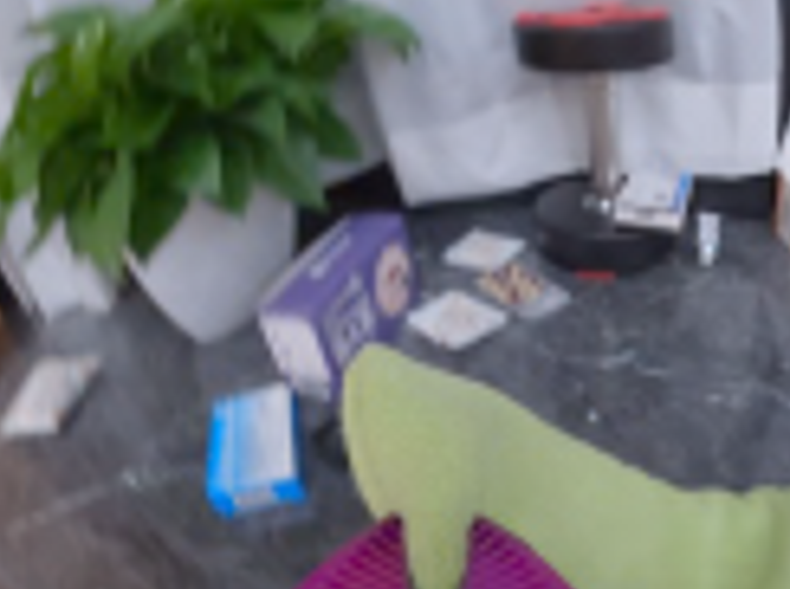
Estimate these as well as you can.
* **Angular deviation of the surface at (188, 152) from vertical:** 36 deg
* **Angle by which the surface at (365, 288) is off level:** 85 deg
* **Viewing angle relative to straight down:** 58 deg
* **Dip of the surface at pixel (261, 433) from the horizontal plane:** 1 deg
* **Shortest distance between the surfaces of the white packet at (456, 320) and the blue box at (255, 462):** 0.144 m
